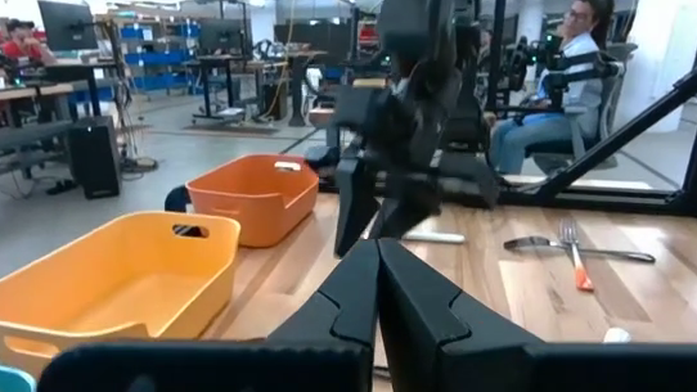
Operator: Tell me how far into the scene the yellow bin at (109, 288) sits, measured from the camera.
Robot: 16.8 in
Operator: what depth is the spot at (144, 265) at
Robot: 18.5 in
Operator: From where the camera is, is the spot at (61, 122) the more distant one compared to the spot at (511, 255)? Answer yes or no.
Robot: yes
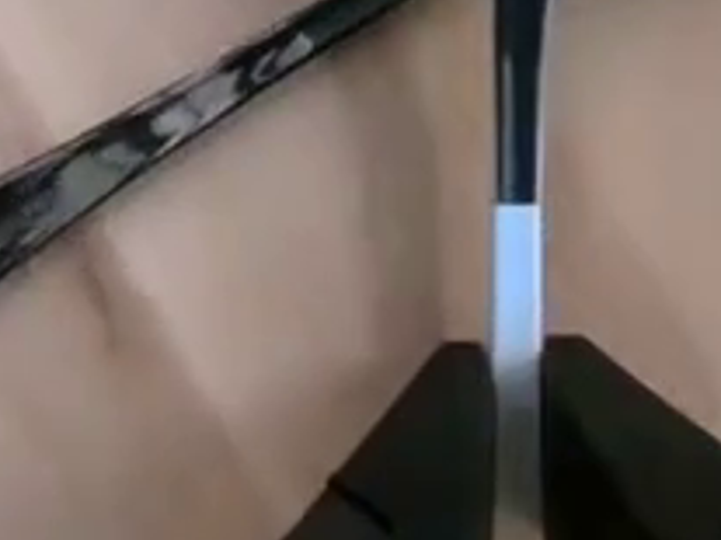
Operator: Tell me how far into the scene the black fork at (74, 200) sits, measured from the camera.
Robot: 4.3 in
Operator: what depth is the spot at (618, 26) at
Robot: 4.0 in
